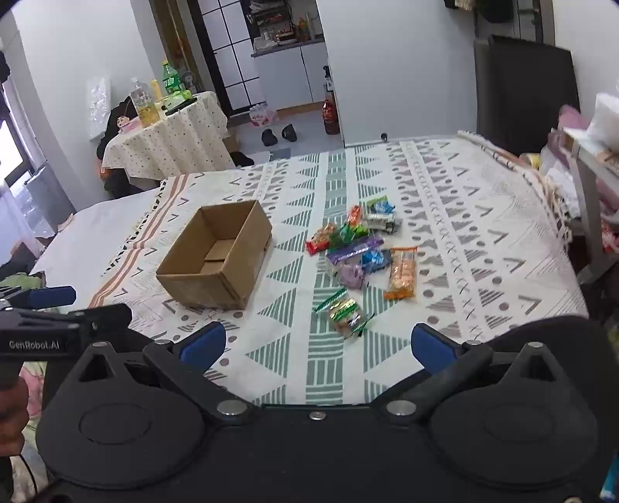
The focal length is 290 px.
Input: Looking at this photo, what's the depth of point (101,146) in metres? Answer in JSON.
Output: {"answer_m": 1.39}
Input: Looking at this photo, what's the depth of point (236,114) in metres? Answer in JSON.
Output: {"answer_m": 3.34}
Input: Looking at this photo, what's the depth of point (227,144) in metres? Answer in JSON.
Output: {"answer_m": 2.20}
Input: Looking at this photo, what's the depth of point (433,113) in metres? Answer in JSON.
Output: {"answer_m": 1.60}
Input: Looking at this photo, what's the depth of point (169,163) in metres? Answer in JSON.
Output: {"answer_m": 1.05}
